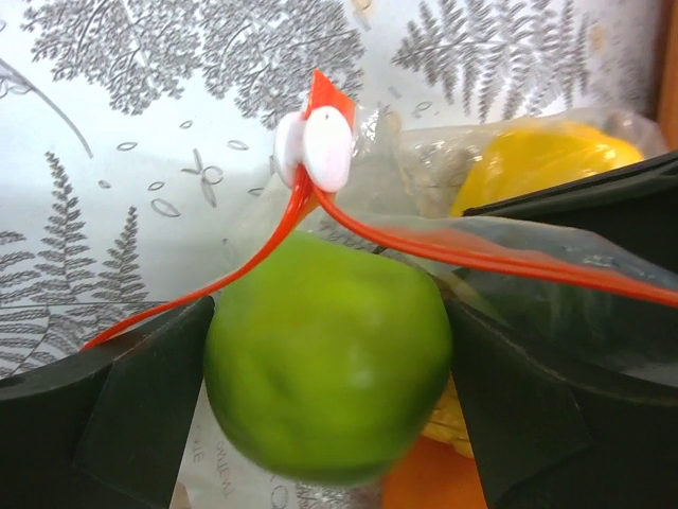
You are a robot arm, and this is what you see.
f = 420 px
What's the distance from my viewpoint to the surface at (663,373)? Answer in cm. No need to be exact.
9 centimetres

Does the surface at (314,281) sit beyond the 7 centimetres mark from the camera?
Yes

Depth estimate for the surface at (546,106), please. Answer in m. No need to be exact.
0.24 metres

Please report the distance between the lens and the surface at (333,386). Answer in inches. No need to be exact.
4 inches

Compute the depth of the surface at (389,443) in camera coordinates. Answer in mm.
109 millimetres

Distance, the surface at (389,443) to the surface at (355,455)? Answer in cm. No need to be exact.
1 centimetre

